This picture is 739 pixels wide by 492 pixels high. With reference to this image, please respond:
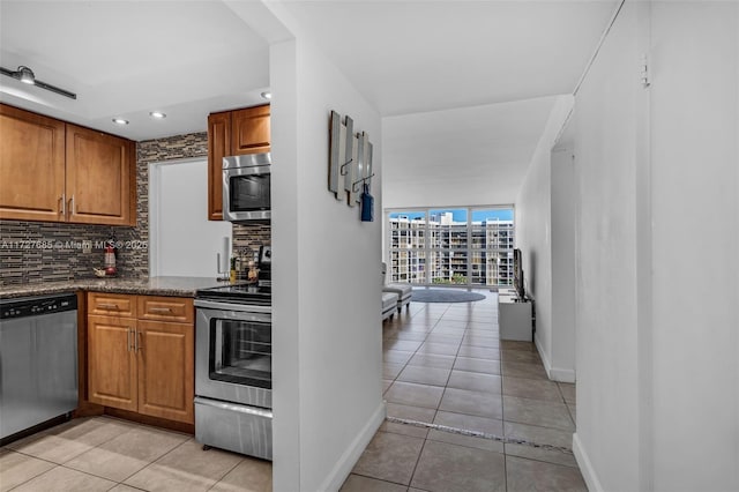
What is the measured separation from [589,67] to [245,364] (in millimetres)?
2509

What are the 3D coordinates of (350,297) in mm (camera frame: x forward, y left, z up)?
(2094, 108, -290)

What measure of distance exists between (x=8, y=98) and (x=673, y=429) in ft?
12.7

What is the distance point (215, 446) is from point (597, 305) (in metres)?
2.24

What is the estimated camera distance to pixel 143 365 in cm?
245

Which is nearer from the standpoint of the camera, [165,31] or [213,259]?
[165,31]

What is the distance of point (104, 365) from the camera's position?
2.58 metres

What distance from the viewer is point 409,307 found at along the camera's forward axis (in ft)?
23.9

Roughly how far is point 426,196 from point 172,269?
21.7ft

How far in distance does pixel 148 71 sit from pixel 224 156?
697 mm

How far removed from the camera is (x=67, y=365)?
8.32ft

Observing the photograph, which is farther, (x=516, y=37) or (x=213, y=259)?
(x=213, y=259)

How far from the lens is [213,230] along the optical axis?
127 inches

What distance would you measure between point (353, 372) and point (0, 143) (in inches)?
111

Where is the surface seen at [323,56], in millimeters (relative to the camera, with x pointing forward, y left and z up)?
(1765, 217, 905)

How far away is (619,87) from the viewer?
1.44 metres

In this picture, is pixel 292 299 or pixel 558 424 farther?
pixel 558 424

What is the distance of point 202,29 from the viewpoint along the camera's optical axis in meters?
1.91

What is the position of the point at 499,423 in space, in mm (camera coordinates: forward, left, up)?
(2574, -903, -1232)

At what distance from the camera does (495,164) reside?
541 cm

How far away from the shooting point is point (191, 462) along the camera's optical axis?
2.12m

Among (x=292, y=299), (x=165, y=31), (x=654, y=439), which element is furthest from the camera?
(x=165, y=31)

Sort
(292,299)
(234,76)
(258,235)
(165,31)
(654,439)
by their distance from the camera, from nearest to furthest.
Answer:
(654,439) < (292,299) < (165,31) < (234,76) < (258,235)
